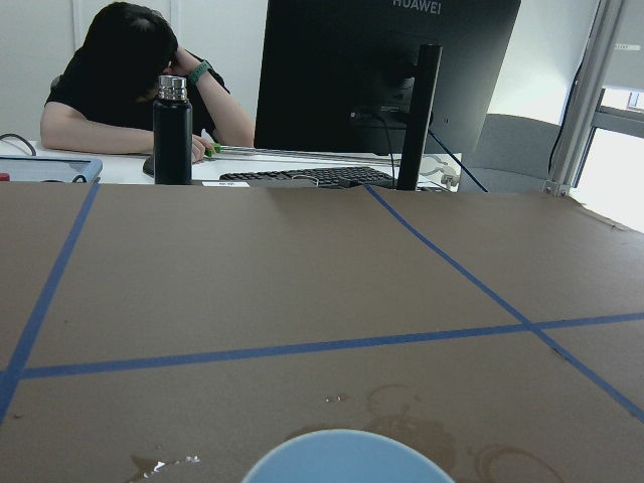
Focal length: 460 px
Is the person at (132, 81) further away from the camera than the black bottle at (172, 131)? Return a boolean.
true
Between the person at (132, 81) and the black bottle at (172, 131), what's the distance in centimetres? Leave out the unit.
40.2
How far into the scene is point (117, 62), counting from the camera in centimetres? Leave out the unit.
112.7
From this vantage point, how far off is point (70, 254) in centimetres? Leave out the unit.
44.1
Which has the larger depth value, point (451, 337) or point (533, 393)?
point (451, 337)
